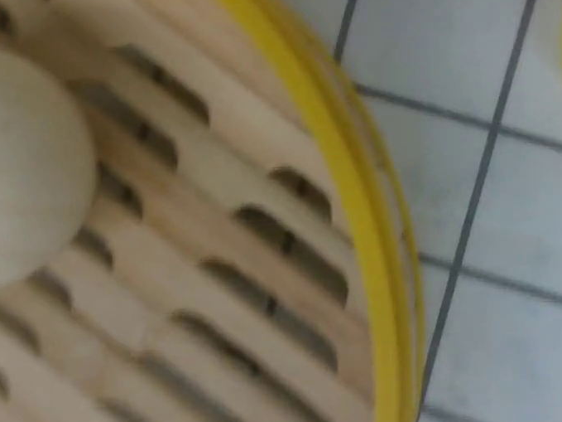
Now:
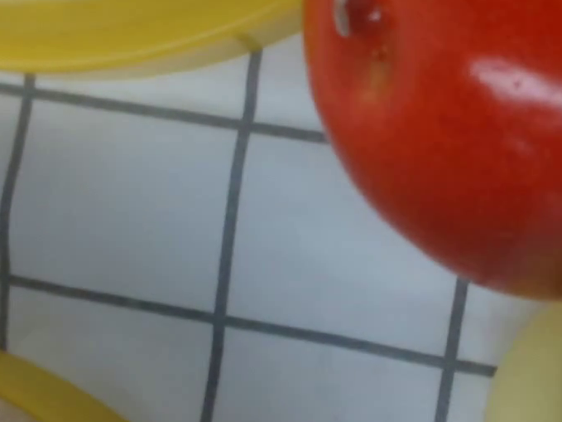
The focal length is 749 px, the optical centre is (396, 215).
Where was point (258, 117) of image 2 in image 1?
out of view
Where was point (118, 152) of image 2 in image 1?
out of view
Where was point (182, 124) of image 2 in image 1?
out of view
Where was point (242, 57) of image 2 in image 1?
out of view
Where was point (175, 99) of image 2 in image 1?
out of view
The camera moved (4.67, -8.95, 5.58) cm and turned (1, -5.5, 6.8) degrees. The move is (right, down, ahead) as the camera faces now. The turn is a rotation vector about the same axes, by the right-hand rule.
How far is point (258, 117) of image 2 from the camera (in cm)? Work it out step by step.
Same point in image 1: out of view, so can't triangulate
Depth: about 16.0 cm
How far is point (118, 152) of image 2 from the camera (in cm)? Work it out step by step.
Same point in image 1: out of view, so can't triangulate
Depth: about 16.7 cm
